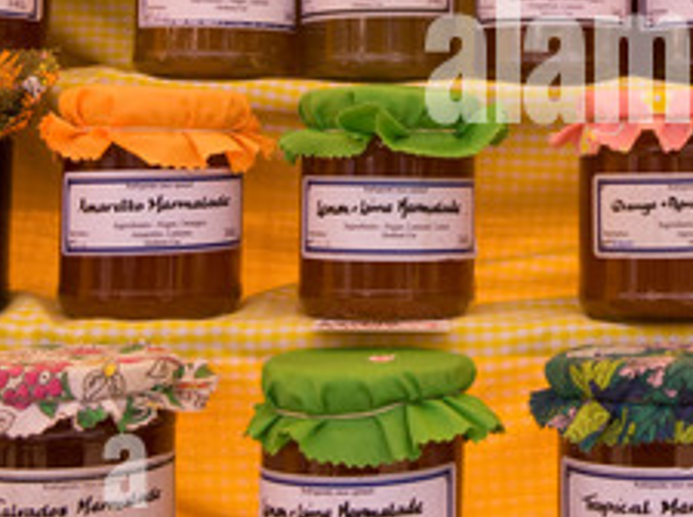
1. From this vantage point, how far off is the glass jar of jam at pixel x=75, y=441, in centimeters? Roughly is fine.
68 cm
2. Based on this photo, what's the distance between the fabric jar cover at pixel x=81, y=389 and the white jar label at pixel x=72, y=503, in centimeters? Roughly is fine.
4 cm
